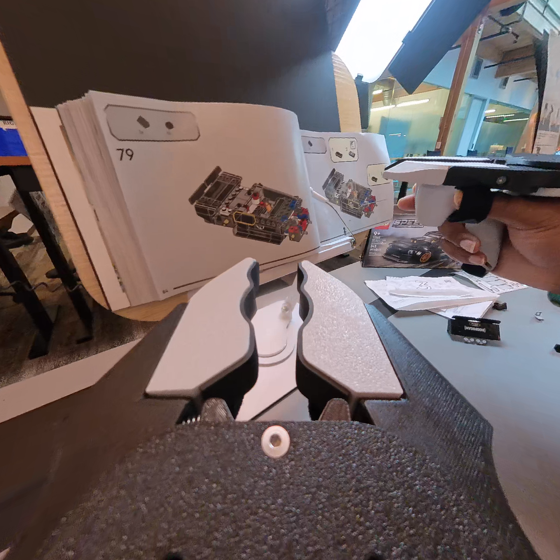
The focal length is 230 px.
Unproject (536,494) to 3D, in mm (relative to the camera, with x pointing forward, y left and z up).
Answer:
(200, -218, -182)

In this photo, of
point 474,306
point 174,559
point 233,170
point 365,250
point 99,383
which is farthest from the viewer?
point 365,250

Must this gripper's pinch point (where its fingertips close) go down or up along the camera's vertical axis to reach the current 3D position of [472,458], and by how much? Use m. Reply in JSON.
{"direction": "down", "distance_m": 0.048}

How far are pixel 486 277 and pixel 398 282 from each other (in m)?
0.212

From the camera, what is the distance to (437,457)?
5.1 cm

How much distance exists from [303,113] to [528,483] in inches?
16.12

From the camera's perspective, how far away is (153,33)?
0.165 m

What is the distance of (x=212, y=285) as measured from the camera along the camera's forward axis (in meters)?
0.103

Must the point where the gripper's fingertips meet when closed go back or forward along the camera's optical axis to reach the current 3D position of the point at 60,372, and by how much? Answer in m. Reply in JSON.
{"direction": "forward", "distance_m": 0.176}

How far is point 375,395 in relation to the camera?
62mm

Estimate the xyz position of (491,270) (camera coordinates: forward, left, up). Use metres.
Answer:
(0.248, -0.224, 0.010)

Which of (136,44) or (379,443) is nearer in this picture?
(379,443)

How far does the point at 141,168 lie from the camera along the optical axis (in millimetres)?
150

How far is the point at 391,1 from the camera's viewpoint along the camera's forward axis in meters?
0.333

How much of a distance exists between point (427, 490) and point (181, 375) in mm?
60

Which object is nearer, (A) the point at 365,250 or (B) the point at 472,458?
(B) the point at 472,458

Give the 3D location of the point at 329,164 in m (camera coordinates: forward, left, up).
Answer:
(0.278, -0.058, 0.136)

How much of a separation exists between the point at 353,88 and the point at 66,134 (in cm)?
32.0

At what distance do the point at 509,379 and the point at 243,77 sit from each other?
457 mm

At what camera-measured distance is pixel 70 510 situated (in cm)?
4.2

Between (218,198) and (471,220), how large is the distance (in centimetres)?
21.6

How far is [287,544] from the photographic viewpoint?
3.7 centimetres

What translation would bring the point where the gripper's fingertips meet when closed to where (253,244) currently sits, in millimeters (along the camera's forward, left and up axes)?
(58, 22, 21)

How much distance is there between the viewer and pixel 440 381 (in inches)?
2.59

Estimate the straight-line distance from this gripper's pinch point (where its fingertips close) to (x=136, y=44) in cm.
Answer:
18.0

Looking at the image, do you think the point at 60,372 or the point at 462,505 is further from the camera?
the point at 60,372

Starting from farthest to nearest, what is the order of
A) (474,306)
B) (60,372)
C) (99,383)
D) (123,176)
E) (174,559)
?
(474,306) → (60,372) → (123,176) → (99,383) → (174,559)
